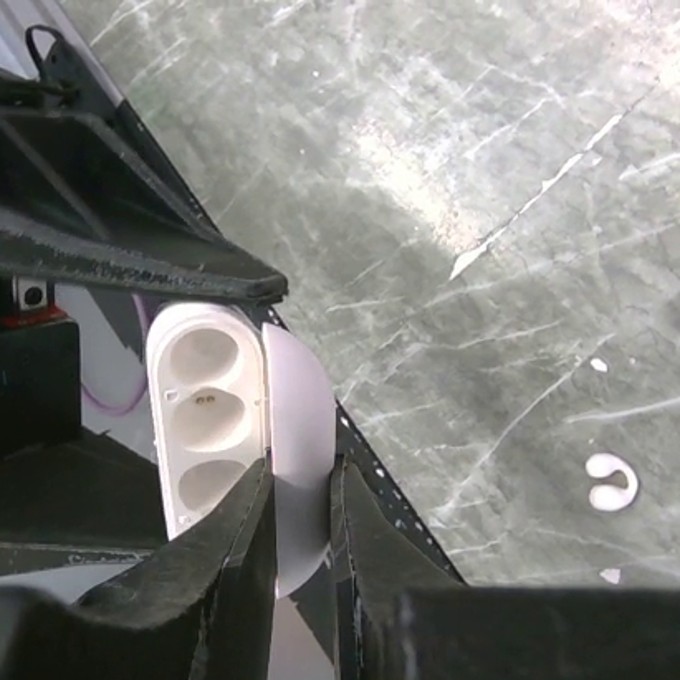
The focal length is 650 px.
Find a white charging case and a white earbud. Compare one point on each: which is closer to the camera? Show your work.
White charging case: at (237, 392), depth ≈ 14.0 cm
White earbud: at (608, 497), depth ≈ 32.1 cm
Compare the depths: 14.0 < 32.1
Answer: white charging case
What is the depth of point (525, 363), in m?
0.337
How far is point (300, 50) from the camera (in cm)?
38.8
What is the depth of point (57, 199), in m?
0.145
